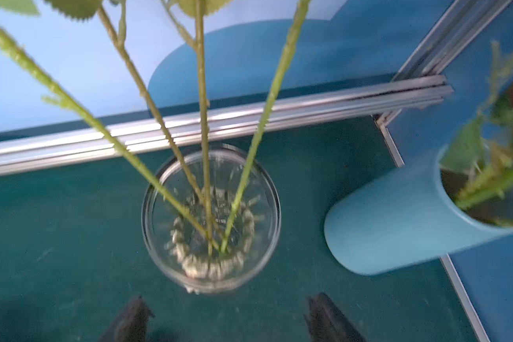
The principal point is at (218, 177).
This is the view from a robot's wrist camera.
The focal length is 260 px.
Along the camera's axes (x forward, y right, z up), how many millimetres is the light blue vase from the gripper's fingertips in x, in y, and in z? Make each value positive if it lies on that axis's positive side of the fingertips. (170, 162, 0)
